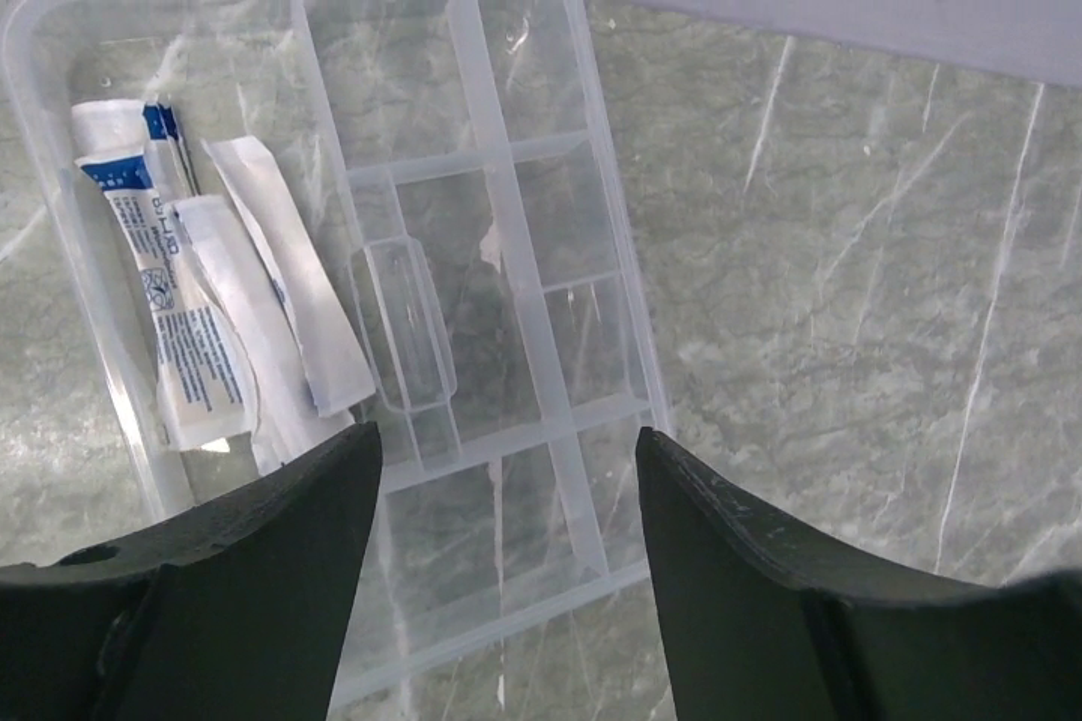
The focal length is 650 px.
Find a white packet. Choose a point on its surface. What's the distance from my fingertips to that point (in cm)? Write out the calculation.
Where the fingertips would meet: pixel (506, 441), depth ≈ 14.9 cm
White packet: pixel (337, 371), depth ≈ 19.4 cm
Forward = object depth − fingertip depth = 19.4 − 14.9 = 4.5 cm
Right of the fingertips ≈ -5.2 cm
Down from the fingertips ≈ -1.5 cm
Distance = √(forward² + right² + down²) = √(4.5² + (-5.2)² + (-1.5)²) = 7.0 cm
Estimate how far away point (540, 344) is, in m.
0.228
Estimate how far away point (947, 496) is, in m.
0.300
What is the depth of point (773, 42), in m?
0.256
